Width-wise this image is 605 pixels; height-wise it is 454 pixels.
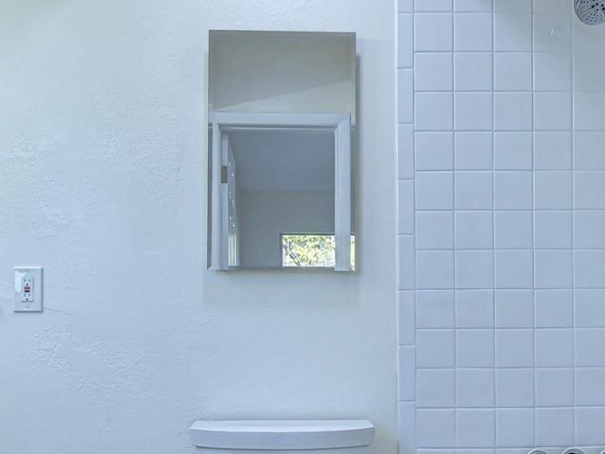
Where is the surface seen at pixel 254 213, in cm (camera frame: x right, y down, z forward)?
(-13, -3, 170)

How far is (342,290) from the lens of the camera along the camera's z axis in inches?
66.8

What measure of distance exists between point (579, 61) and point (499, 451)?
3.59 feet

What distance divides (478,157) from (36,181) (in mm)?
1217

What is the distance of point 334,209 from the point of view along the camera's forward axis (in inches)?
67.2

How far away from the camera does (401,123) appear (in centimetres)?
174

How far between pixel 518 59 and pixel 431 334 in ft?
2.61

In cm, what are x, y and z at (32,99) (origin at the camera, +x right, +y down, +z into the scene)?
(-75, -34, 174)

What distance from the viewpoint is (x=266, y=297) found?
1687 millimetres

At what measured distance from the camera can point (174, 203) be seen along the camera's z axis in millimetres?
1711

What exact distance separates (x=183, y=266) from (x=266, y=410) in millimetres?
457

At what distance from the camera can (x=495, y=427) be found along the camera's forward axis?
5.36ft

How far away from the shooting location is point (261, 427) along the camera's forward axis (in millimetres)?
1529

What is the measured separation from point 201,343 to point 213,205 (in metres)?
0.38

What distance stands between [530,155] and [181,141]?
3.16 feet

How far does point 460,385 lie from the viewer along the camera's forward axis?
64.9 inches

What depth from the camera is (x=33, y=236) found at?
1689mm

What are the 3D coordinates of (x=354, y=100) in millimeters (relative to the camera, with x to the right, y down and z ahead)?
(140, -337, 1739)
